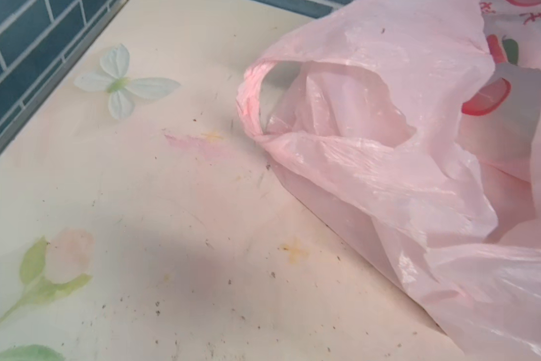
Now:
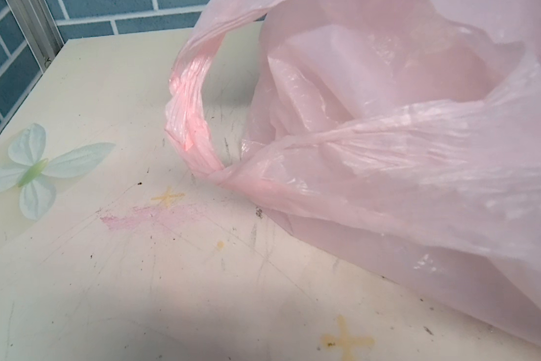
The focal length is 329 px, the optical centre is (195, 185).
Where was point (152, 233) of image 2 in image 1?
[197, 156]
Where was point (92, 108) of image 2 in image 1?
[167, 47]
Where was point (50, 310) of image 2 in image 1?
[127, 181]
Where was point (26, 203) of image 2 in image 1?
[112, 106]
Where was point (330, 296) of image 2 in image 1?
[293, 226]
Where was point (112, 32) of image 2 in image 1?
out of view
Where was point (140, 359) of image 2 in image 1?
[179, 224]
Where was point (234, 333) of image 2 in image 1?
[234, 227]
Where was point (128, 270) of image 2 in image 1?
[178, 173]
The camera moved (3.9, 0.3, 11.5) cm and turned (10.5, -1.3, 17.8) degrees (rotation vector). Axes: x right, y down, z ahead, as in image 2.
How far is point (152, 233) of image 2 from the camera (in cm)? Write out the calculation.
In image 1: (197, 156)
Lens distortion: small
Corrected for the turn = (197, 156) rotated by (-10.5, 1.3, -17.8) degrees = (205, 215)
Parallax in x = 205 - 152 = 53 px
Pixels from centre = 205 - 195 = 10 px
Depth = (focal length * move right - pixels from centre * move ahead) / parallax = (329 * 3.9 - 10 * 11.5) / 53 = (1283.1 - 115) / 53 = 1168.1 / 53 = 22.0 cm
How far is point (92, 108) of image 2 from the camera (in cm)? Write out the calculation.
In image 1: (167, 47)
Lens distortion: small, but non-square pixels can throw off triangulation
Depth by eye: about 32.6 cm
